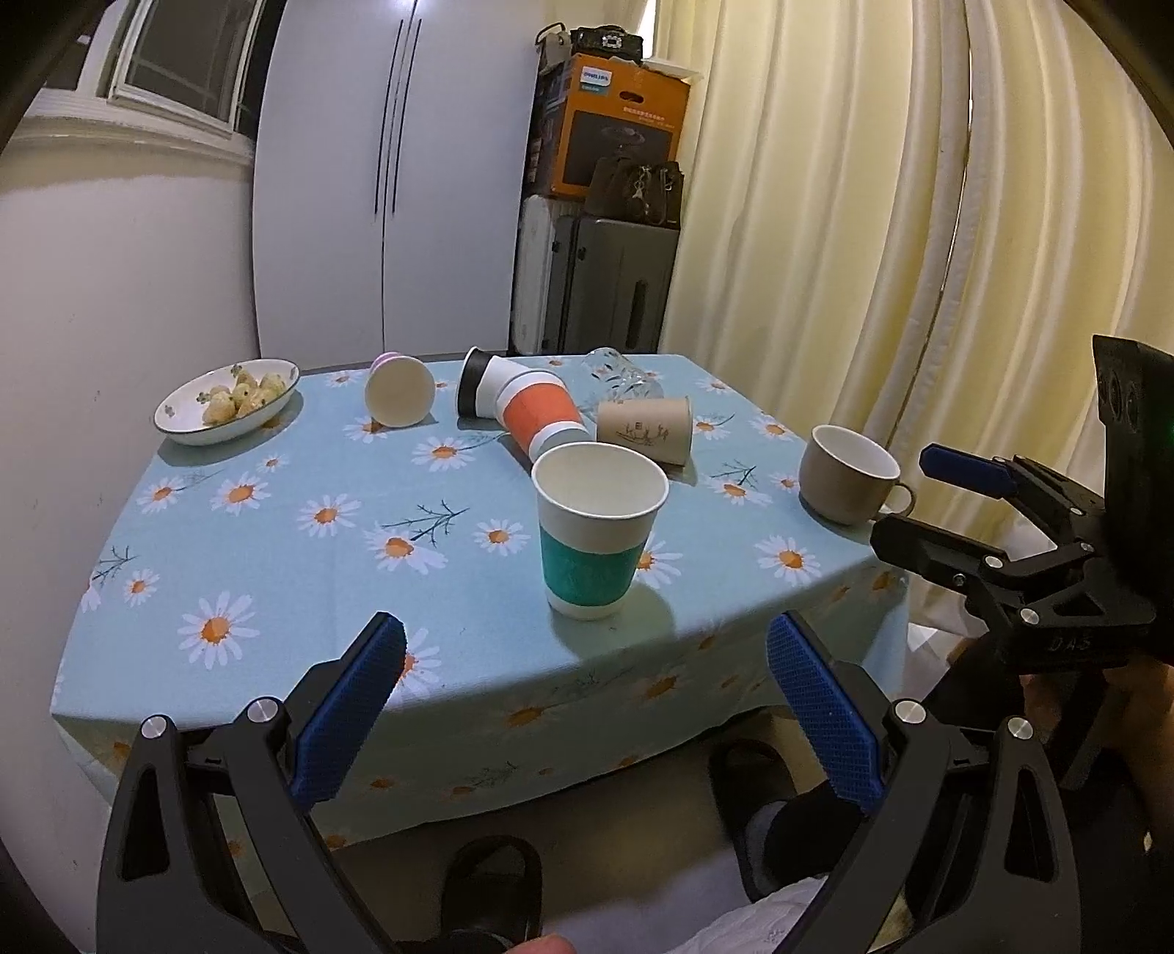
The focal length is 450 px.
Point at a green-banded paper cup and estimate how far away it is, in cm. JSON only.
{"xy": [601, 494], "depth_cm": 27.7}
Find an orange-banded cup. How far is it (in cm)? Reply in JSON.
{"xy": [536, 409], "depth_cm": 39.2}
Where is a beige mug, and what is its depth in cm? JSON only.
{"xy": [850, 475], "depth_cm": 36.0}
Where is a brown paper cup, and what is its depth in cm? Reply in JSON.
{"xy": [650, 425], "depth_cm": 41.2}
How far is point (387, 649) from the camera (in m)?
0.097
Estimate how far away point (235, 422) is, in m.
0.354
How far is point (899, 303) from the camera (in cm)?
73.8
